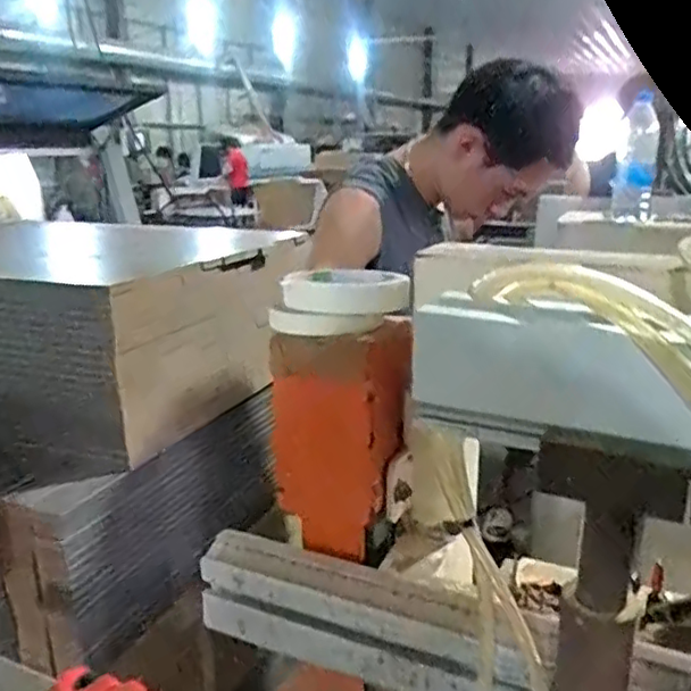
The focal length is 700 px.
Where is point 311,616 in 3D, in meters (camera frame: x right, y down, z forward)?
(-0.023, 0.183, 0.474)

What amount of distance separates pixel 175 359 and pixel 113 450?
22.6 cm

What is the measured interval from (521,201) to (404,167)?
0.191 metres

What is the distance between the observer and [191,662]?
1197 millimetres

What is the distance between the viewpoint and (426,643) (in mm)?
447

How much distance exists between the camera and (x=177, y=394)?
3.948ft

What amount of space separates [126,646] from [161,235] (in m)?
0.775

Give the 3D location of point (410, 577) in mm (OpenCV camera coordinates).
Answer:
(45, 159, 482)

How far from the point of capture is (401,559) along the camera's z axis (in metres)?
0.509

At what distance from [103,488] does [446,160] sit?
2.283 feet

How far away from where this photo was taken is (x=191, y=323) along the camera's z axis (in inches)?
43.87

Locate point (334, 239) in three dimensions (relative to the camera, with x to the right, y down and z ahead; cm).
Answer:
(-1.6, -15.3, 101.0)

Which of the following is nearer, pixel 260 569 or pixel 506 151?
pixel 260 569

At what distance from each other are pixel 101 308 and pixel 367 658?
0.701 meters

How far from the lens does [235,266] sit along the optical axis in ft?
3.873

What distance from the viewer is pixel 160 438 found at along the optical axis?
4.108 ft

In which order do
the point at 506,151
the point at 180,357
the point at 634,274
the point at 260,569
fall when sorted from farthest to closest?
the point at 180,357 → the point at 506,151 → the point at 260,569 → the point at 634,274

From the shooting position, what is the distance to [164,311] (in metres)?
1.067

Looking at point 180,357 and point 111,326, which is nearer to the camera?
point 111,326

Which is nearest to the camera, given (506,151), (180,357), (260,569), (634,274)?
(634,274)

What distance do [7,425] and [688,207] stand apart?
1459mm

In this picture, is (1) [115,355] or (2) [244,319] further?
(2) [244,319]

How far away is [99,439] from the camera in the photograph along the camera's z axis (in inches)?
47.86
